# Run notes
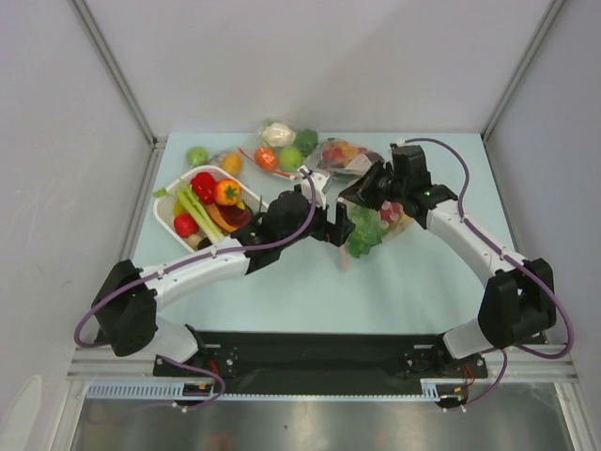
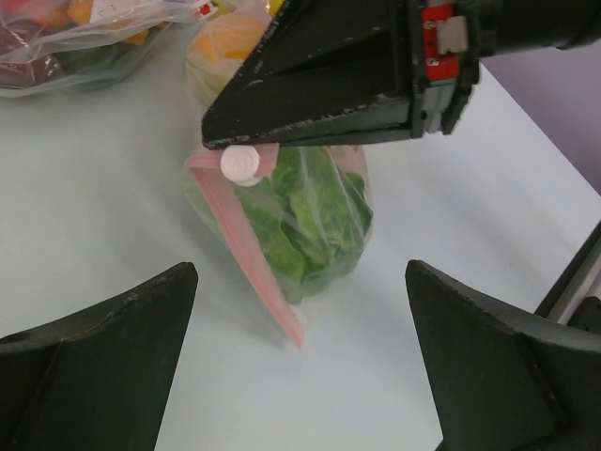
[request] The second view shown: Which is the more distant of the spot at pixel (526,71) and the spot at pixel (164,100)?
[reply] the spot at pixel (526,71)
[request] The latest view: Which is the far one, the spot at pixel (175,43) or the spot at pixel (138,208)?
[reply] the spot at pixel (175,43)
